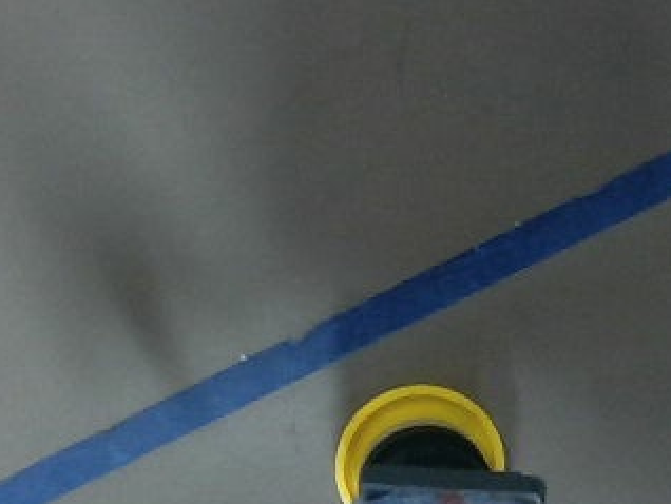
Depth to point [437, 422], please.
0.223 m

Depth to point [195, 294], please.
0.222 m

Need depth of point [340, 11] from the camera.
0.213 m

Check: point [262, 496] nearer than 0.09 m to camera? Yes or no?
no

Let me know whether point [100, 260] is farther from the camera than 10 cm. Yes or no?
yes

